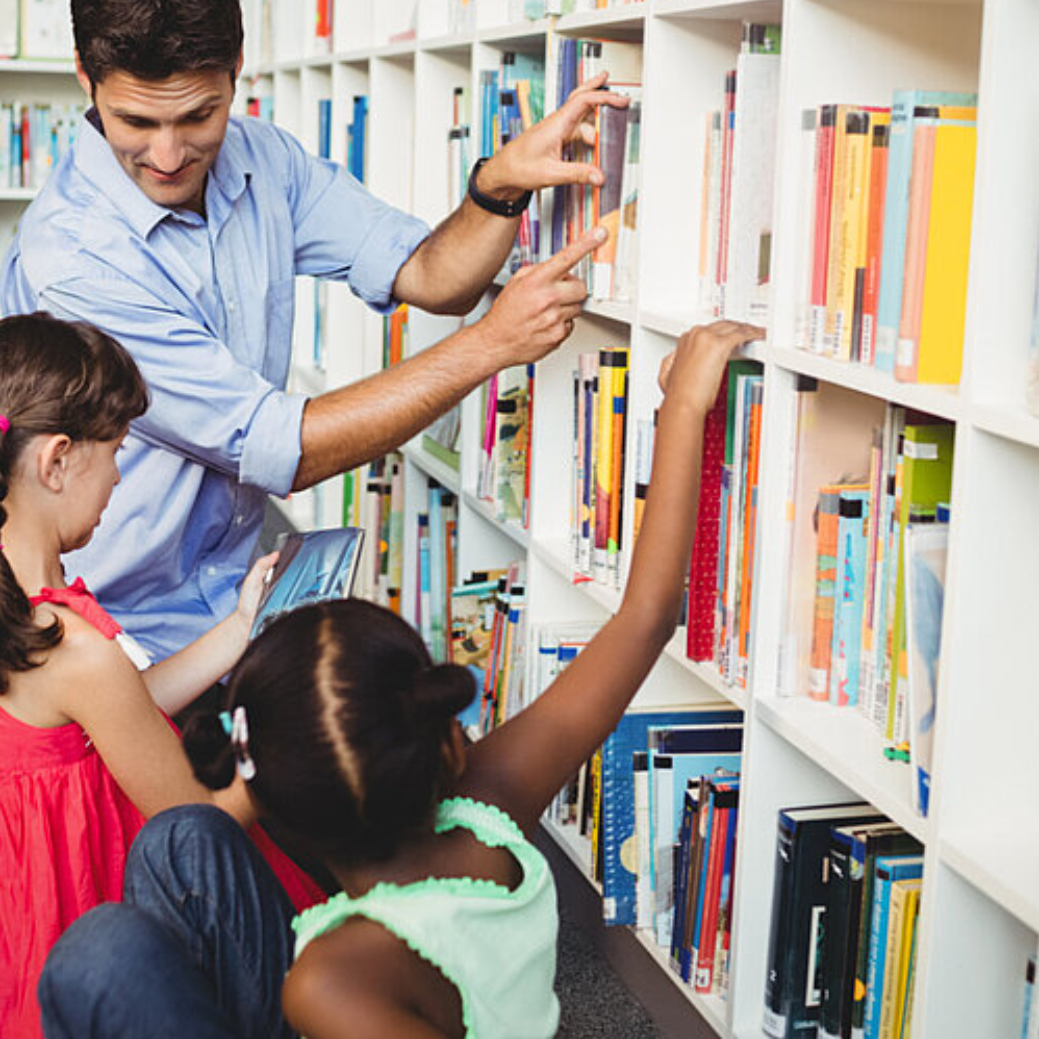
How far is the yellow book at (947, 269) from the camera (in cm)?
138.0
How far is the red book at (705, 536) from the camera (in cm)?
183.2
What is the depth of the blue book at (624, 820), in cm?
198.5
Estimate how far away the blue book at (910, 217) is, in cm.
141.7
